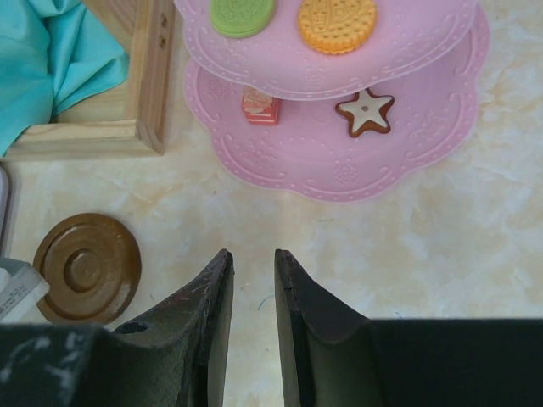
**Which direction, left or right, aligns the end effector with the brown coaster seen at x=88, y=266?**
left

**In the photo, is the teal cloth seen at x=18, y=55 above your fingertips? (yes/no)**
yes

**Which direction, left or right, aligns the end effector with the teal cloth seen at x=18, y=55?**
left

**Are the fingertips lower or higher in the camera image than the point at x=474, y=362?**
higher

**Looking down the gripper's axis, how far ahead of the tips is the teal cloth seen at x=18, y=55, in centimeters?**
24.8

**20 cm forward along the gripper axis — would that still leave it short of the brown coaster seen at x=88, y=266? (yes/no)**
no

